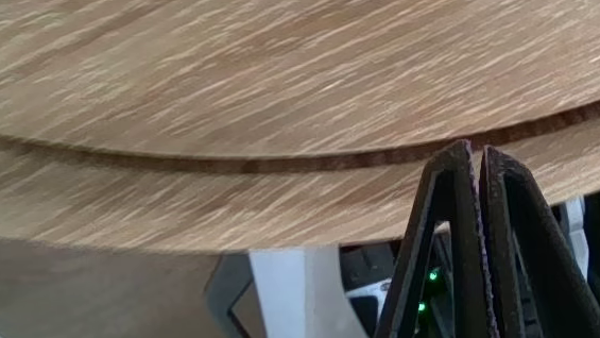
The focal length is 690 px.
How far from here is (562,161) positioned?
0.15 m

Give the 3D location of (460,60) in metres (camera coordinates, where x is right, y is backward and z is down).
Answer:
(0.034, -0.143, -0.023)

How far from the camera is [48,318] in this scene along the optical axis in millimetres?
1039

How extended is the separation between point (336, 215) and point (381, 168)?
0.01 m

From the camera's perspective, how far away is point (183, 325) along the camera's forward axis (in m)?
1.07

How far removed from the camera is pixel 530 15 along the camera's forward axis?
140mm

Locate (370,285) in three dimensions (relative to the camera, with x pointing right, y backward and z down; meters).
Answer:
(0.070, -0.675, 0.115)

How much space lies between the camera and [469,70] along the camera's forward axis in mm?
145

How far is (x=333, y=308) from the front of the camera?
67.3cm

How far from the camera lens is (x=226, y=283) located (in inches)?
26.67

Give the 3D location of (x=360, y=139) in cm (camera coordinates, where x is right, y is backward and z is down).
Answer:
(1.4, -15.4, -0.6)

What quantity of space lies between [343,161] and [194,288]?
89.9cm

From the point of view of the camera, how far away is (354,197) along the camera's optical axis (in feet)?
0.50

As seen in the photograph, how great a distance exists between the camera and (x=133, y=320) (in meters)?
1.05
